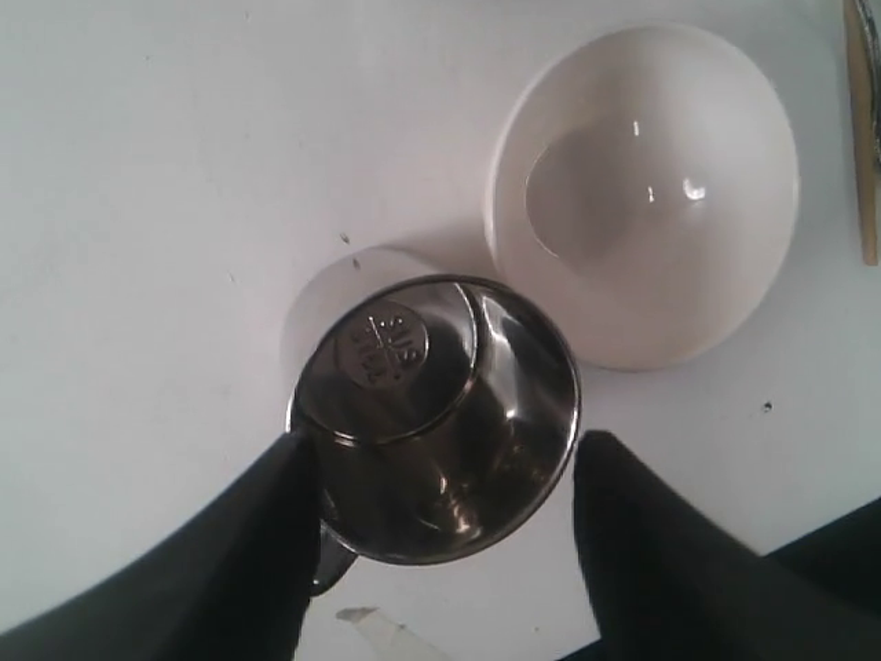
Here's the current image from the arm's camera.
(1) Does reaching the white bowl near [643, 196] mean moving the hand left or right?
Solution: right
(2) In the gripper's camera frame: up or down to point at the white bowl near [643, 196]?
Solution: up
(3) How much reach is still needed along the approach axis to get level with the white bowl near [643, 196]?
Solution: 16.7 cm
